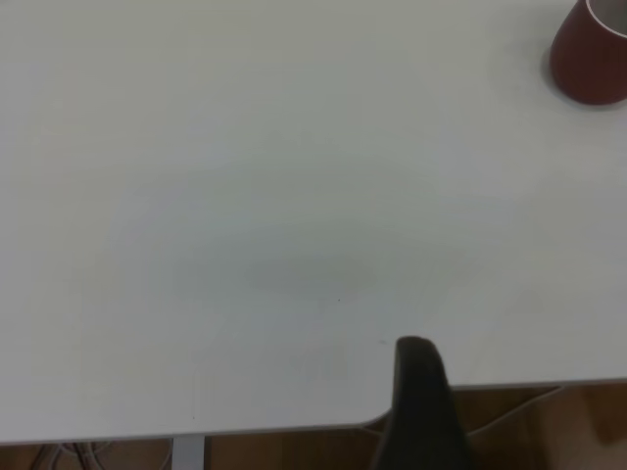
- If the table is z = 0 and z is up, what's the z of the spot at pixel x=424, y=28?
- 0.000 m
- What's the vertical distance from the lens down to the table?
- 0.458 m
